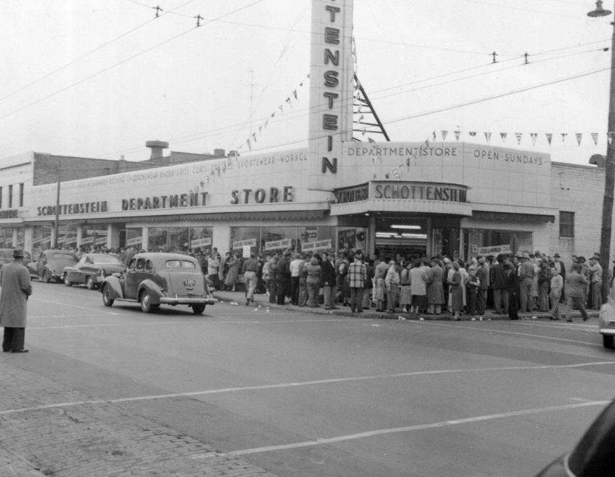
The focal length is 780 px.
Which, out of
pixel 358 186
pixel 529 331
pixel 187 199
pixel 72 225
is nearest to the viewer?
pixel 529 331

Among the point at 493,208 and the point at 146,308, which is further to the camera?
the point at 493,208

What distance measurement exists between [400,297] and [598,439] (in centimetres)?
1992

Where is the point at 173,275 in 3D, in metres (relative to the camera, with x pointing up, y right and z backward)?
(-0.97, -3.49, -20.37)

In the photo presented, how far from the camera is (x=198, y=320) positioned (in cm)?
1851

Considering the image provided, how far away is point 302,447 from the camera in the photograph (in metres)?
6.81

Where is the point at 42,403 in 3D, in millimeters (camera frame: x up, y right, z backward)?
(-1756, -2829, -8380)

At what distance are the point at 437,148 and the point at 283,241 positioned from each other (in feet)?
25.0

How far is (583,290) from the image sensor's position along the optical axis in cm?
2136

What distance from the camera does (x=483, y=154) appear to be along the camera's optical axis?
2798 centimetres

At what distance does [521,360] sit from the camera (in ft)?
42.3

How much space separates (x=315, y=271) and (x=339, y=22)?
8.86 m

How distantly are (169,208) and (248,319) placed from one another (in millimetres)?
21076

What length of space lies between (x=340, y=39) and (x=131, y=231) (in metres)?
22.0

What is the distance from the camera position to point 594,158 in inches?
1435

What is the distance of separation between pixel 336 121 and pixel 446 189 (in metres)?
4.50

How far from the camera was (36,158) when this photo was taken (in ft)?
184

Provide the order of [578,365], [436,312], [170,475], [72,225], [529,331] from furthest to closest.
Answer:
[72,225]
[436,312]
[529,331]
[578,365]
[170,475]

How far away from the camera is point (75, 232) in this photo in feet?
164

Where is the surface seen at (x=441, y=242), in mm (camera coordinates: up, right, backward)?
(-149, 4743, -27564)

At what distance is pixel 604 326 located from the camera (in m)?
15.2

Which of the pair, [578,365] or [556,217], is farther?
[556,217]

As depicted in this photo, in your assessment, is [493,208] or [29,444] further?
[493,208]
